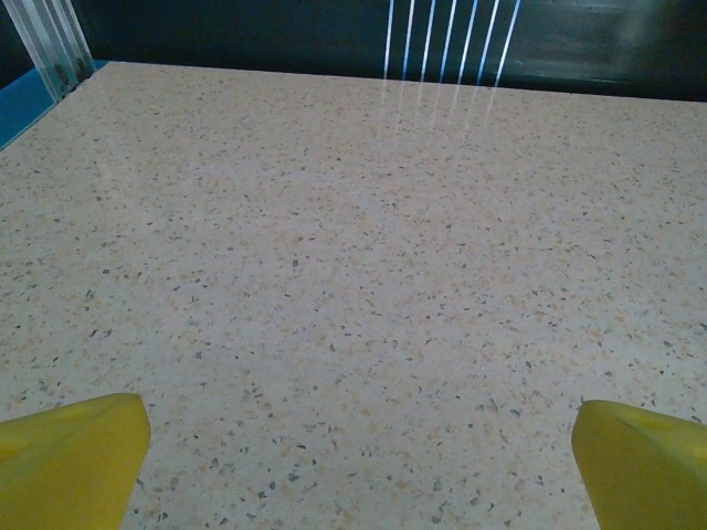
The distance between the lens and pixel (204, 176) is 0.287 m.
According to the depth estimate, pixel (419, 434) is 0.172 m from the camera.
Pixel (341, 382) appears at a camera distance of 0.186 m.
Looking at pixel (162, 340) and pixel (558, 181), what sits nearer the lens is pixel (162, 340).
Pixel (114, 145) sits 0.309 m from the camera.
